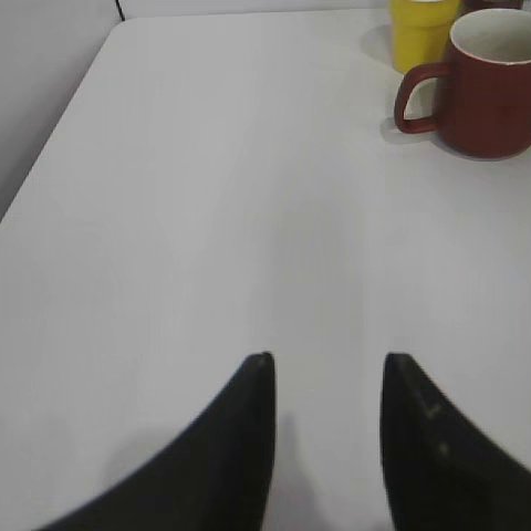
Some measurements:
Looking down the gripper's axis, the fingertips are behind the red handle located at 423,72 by 31.8 centimeters.
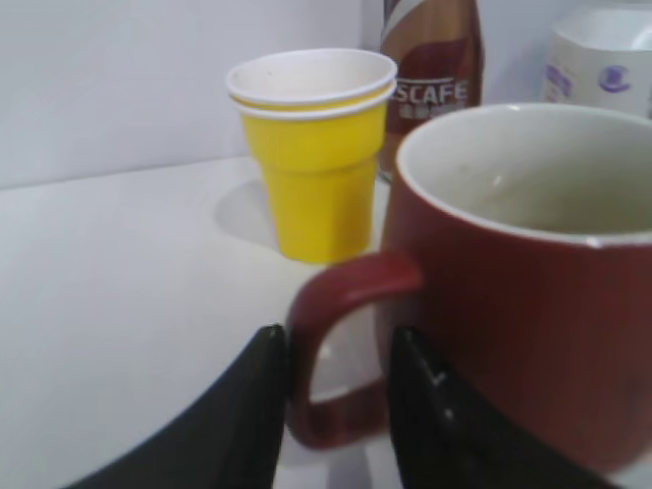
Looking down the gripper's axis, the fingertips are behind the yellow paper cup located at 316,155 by 9.3 centimeters.
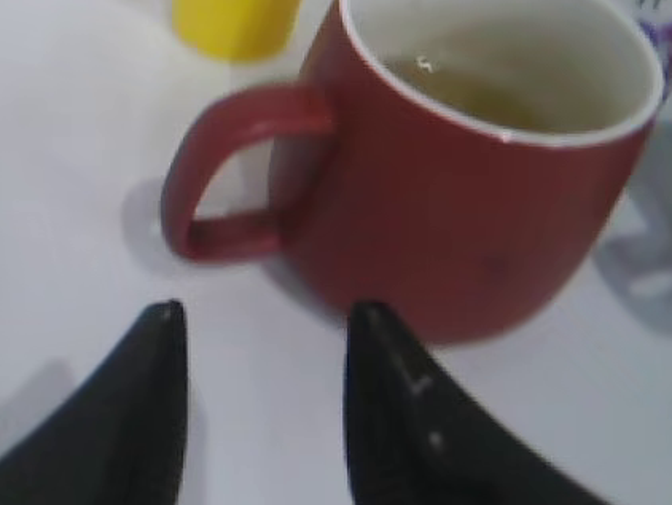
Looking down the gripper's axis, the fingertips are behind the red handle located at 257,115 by 7.2 centimeters.
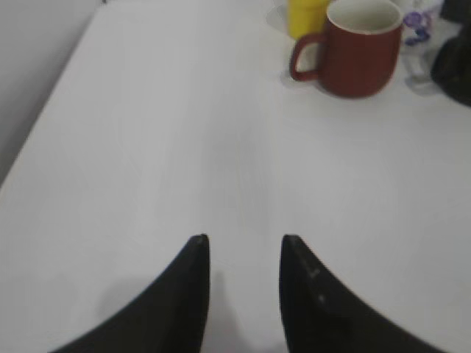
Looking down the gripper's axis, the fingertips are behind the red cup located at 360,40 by 28.1 centimeters.
